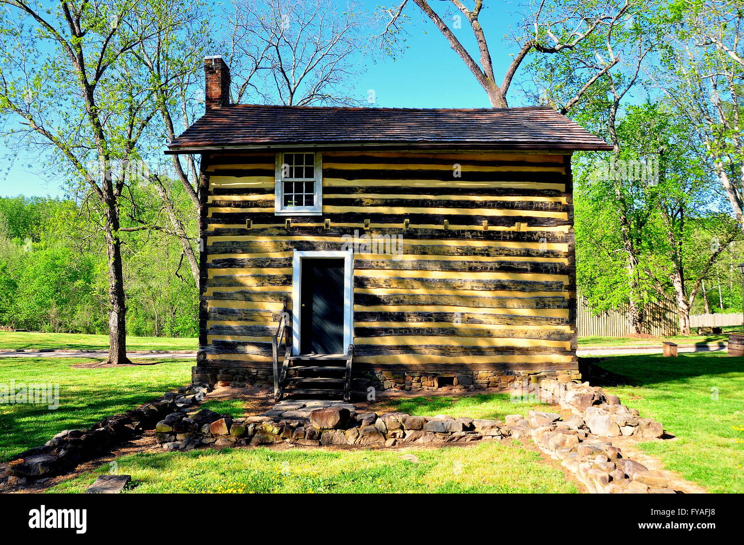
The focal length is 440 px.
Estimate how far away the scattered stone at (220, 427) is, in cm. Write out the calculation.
Endpoints: (209, 425), (231, 425)
Physical span ≈ 33.2 cm
Span in the image = 231 - 209 = 22 px
Distance = focal length · physical span / span in the image = 440 · 33.2 / 22 = 664.0 cm
